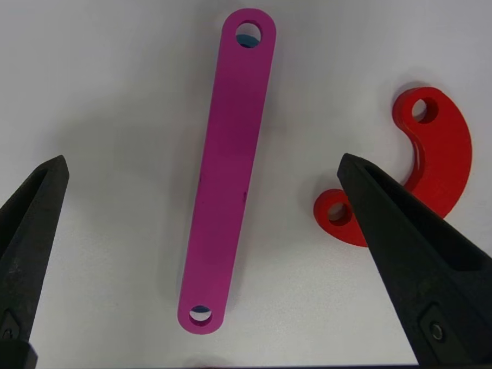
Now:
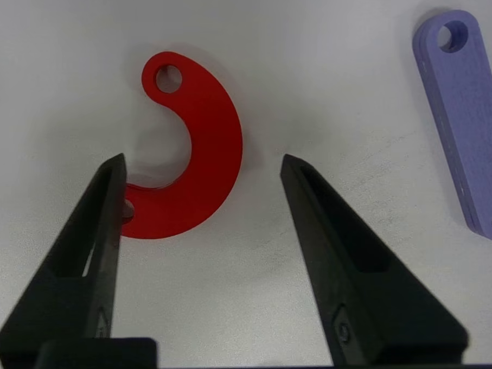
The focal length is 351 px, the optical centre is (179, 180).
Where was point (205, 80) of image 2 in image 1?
[454, 119]
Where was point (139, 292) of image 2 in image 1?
[316, 287]
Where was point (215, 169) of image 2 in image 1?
[434, 196]
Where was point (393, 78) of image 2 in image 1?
out of view
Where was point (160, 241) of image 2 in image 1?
[351, 246]
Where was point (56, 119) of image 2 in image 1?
[300, 116]
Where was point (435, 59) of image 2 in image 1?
out of view
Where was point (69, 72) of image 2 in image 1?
[326, 79]
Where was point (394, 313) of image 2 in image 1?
on the gripper
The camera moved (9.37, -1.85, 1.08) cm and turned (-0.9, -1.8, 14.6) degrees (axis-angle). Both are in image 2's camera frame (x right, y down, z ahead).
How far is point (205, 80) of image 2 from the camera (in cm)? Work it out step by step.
Same point in image 1: (454, 119)
Lens distortion: small
With the camera's turn undone = (454, 119) rotated by (0.9, 1.8, -14.6) degrees = (447, 41)
Parallax in x = 447 - 205 = 242 px
Pixels from centre = 447 - 179 = 268 px
Depth = (focal length × move right - pixels from centre × move ahead) / parallax = (351 × 9.37 - 268 × 1.08) / 242 = (3288.87 - 289.44) / 242 = 2999.43 / 242 = 12.4 cm
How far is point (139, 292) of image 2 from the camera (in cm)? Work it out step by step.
Same point in image 1: (316, 287)
Lens distortion: small
With the camera's turn undone = (316, 287) rotated by (0.9, 1.8, -14.6) degrees = (350, 243)
Parallax in x = 350 - 139 = 211 px
Pixels from centre = 350 - 179 = 171 px
Depth = (focal length × move right - pixels from centre × move ahead) / parallax = (351 × 9.37 - 171 × 1.08) / 211 = (3288.87 - 184.68) / 211 = 3104.19 / 211 = 14.7 cm
